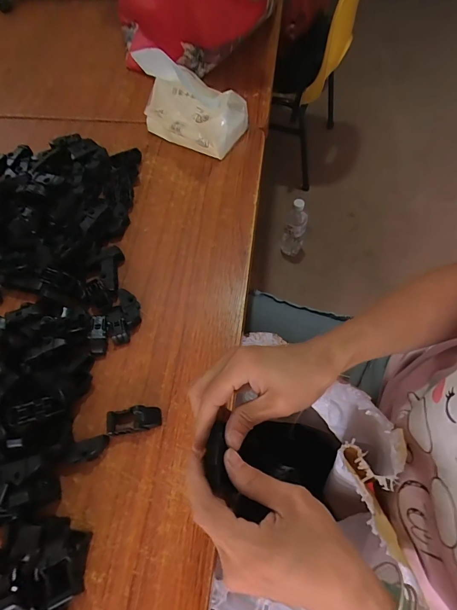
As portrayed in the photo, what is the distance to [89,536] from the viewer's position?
30.0 centimetres

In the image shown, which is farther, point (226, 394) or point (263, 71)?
point (263, 71)

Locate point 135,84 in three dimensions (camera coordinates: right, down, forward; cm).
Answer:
(-15.8, -37.4, 58.3)

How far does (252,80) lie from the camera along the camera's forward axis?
0.597m

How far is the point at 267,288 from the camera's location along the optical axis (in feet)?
3.658

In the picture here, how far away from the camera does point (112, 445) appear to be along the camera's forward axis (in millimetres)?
333

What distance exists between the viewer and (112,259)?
0.410 meters

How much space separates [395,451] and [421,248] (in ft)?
3.542

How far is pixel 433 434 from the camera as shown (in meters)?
0.278

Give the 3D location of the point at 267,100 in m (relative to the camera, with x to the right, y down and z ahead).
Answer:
(0.062, -0.330, 0.553)

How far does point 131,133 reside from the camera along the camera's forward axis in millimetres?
534

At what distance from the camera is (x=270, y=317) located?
541 millimetres

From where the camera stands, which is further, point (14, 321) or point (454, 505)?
point (14, 321)

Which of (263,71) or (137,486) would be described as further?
(263,71)

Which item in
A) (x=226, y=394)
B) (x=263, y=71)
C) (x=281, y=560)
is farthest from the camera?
(x=263, y=71)

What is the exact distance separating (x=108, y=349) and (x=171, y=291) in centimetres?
9.5

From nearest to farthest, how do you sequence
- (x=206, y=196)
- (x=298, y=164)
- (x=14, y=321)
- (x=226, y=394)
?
(x=226, y=394) → (x=14, y=321) → (x=206, y=196) → (x=298, y=164)

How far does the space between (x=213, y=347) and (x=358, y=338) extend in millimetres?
155

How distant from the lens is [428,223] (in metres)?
1.182

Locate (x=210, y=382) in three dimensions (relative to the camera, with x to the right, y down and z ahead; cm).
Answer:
(-1.3, 5.8, 25.6)

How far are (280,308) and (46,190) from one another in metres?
0.364

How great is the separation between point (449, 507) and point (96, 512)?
0.292 m

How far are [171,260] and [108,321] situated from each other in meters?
0.106
